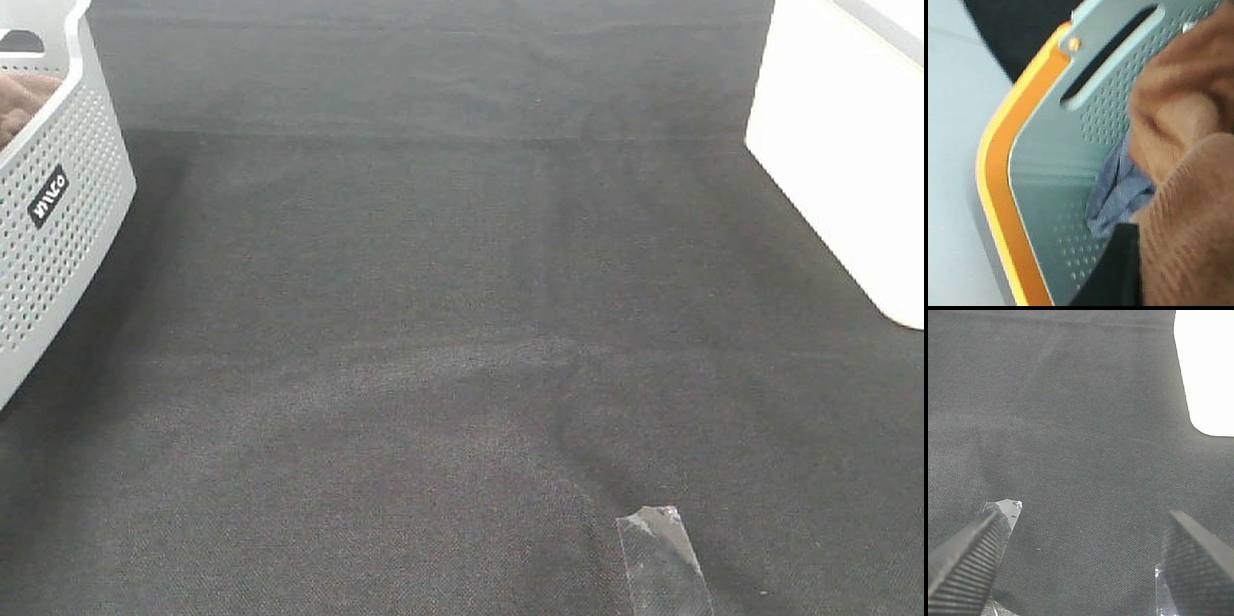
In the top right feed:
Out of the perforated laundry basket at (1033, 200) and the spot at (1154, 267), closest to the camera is the spot at (1154, 267).
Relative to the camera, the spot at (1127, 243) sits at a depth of 11 centimetres.
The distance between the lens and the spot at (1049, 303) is 39 centimetres.
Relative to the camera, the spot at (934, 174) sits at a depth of 50 centimetres.
